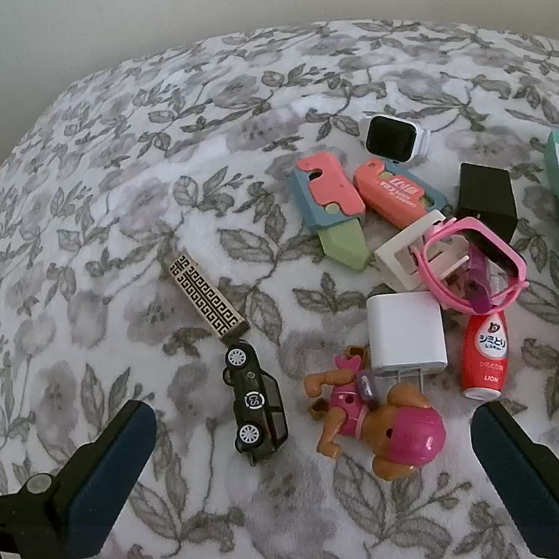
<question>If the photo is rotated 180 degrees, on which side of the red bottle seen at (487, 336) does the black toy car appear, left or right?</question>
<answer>right</answer>
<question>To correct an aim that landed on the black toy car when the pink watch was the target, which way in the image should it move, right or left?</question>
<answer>right</answer>
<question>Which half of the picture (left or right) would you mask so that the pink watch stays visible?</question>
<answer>left</answer>
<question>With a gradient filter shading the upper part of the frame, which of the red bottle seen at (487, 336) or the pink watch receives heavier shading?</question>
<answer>the pink watch</answer>
